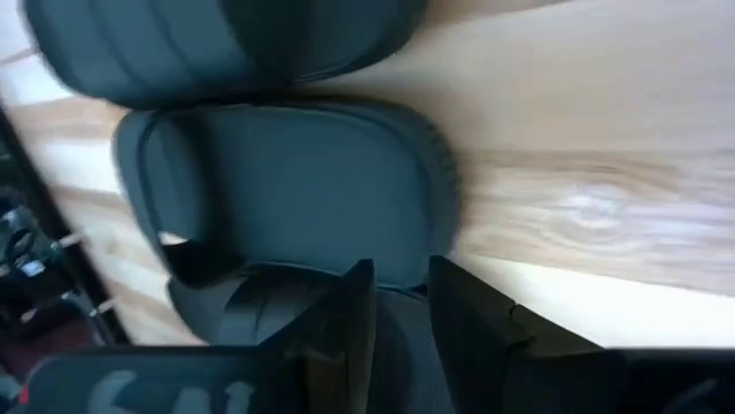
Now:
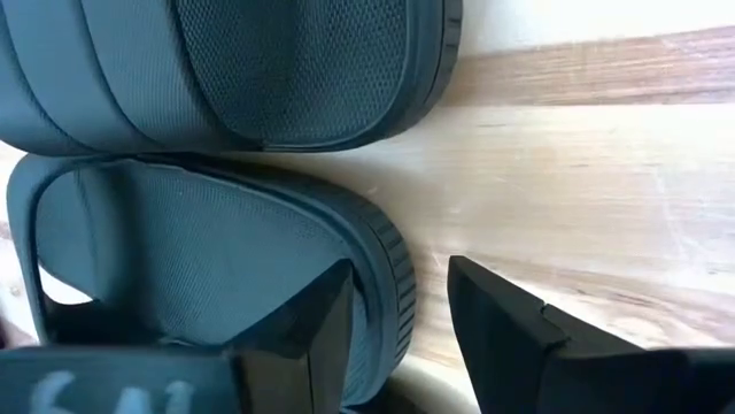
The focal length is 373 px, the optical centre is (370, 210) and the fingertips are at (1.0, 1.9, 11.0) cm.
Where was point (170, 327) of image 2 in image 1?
[253, 251]
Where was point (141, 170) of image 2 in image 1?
[214, 114]
